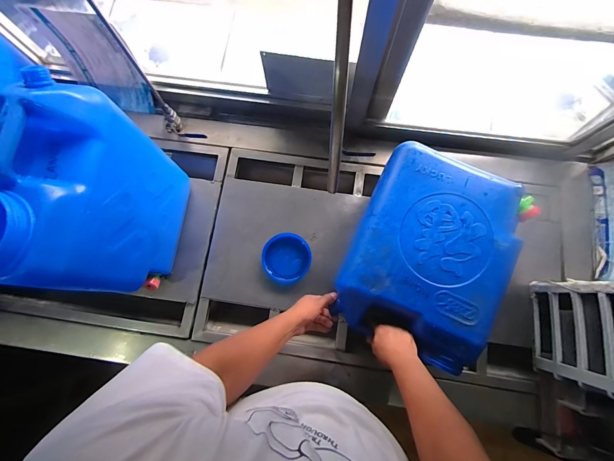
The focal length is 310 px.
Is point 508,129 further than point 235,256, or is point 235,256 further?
point 508,129

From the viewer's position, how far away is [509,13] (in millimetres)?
1479

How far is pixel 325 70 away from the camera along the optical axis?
2.584 ft

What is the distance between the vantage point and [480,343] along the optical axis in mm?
604

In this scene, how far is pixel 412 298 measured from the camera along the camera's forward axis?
609mm

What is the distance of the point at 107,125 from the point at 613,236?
117.8cm

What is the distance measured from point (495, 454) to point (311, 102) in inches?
62.01

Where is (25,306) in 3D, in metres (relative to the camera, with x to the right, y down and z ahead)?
(-0.743, 0.200, 0.806)

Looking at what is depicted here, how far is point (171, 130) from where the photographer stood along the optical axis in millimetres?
852

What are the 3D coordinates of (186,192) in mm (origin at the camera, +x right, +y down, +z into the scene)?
(-320, -103, 814)

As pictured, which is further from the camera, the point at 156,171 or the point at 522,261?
the point at 522,261

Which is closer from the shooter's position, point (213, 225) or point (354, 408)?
point (354, 408)

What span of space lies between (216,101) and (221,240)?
16.23 inches

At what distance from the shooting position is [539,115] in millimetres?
931

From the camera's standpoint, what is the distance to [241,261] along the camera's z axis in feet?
2.670

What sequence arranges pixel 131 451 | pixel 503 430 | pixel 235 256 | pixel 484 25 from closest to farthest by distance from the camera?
pixel 131 451 → pixel 235 256 → pixel 503 430 → pixel 484 25

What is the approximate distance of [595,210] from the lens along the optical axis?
0.836 meters

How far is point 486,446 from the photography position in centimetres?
128.5

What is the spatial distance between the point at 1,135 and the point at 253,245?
1.704ft

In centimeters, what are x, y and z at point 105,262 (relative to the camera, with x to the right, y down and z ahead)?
(-35.4, 5.7, 53.6)

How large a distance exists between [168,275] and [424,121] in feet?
2.749

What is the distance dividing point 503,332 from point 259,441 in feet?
2.637

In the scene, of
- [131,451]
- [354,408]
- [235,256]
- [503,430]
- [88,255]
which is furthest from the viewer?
[503,430]
